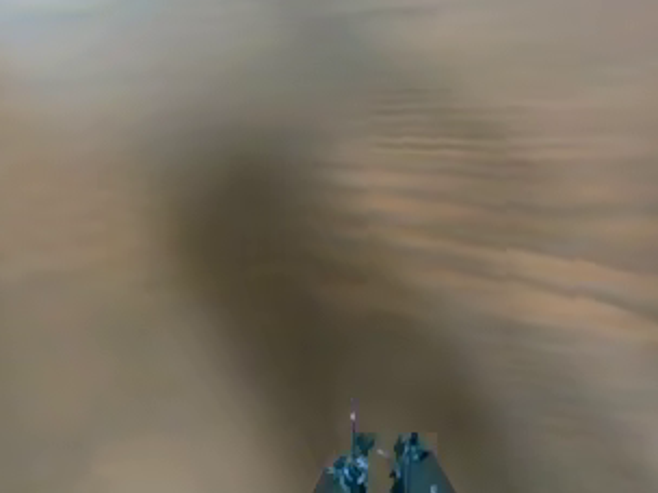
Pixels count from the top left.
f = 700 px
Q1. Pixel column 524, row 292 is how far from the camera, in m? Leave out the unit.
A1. 0.281

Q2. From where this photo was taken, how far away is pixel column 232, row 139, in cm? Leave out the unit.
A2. 40.7

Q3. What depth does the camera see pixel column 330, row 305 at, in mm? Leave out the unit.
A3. 324

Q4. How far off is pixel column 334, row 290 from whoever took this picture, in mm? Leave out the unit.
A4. 326

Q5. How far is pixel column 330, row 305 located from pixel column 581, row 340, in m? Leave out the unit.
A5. 0.114

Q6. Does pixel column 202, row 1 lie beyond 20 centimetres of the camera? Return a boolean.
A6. true

